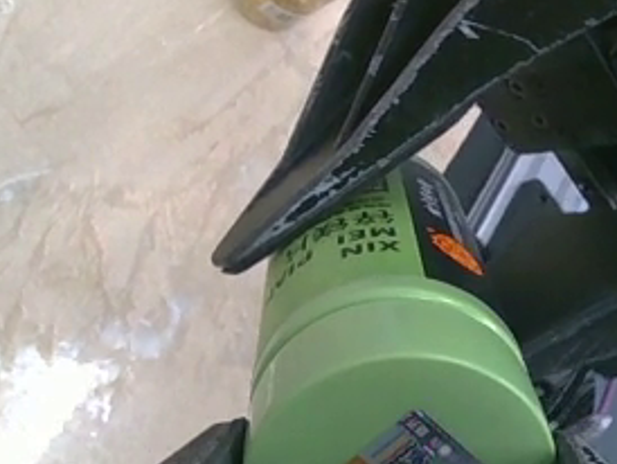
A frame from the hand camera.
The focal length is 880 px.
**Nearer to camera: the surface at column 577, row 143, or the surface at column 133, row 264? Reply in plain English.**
The surface at column 577, row 143 is nearer.

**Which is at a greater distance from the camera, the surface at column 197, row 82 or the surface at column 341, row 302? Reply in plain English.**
It's the surface at column 197, row 82.

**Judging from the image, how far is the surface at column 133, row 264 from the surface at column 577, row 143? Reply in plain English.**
Looks like 24.0 centimeters.

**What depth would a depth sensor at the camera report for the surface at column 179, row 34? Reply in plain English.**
It's 44.0 centimeters away.

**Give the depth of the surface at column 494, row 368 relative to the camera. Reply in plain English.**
The surface at column 494, row 368 sits about 12.5 centimeters away.

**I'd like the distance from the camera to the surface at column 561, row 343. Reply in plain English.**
I'd estimate 18.7 centimeters.

